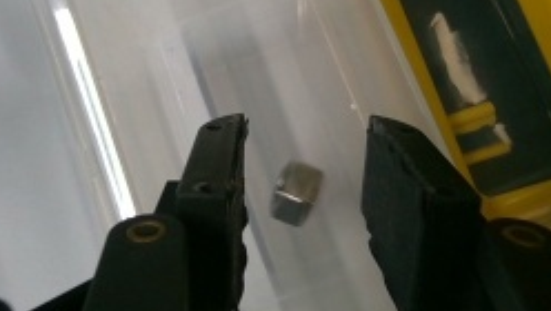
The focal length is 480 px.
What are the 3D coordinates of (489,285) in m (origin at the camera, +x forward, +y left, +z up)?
(0.069, -0.029, -0.018)

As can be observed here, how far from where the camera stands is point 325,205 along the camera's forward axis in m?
0.210

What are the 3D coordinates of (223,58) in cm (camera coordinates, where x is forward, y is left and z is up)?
(21.6, 2.4, 4.4)

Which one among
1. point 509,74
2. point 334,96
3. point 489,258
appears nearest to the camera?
point 489,258

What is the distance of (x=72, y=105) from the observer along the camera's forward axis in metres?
0.215

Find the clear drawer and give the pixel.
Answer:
(121, 41)

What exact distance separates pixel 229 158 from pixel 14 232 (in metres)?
0.168

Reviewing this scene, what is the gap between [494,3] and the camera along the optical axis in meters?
0.195

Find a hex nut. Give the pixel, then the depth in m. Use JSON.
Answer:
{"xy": [296, 192], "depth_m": 0.181}

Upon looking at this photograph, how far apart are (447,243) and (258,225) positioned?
0.140 metres

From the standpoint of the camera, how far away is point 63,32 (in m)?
0.116

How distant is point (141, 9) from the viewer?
6.63 inches

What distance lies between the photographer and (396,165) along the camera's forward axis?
0.284ft

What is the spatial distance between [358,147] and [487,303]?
5.60 inches

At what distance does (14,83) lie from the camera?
0.217m

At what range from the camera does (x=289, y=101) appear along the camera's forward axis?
214 mm

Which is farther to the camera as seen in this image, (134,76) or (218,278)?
(134,76)

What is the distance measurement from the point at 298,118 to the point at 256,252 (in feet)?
0.198

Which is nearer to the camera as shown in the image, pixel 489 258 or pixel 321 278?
pixel 489 258
